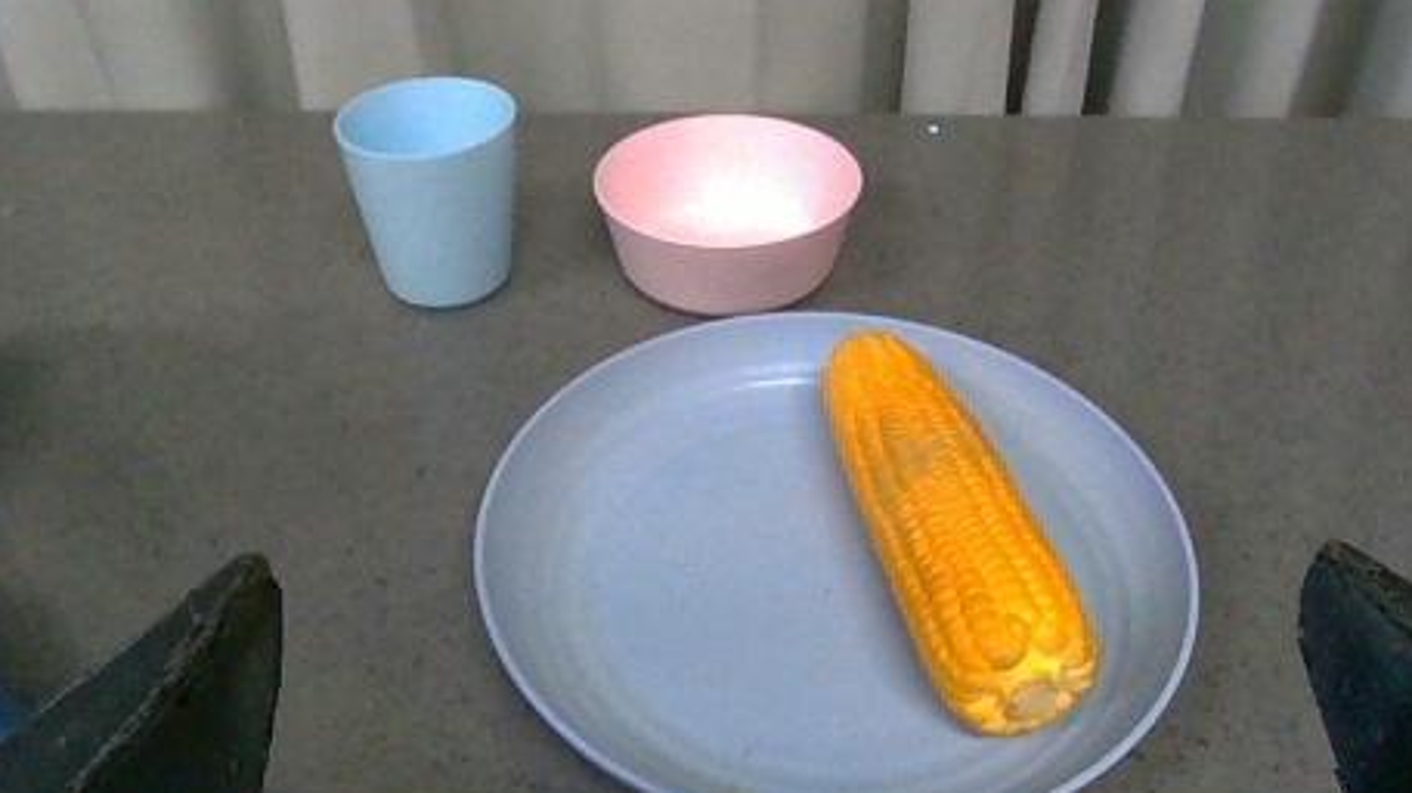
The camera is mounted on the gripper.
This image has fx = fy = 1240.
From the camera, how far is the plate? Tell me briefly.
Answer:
Looks like 0.396 m.
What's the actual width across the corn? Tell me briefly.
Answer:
Probably around 0.047 m.
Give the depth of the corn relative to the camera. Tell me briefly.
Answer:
Its depth is about 0.339 m.
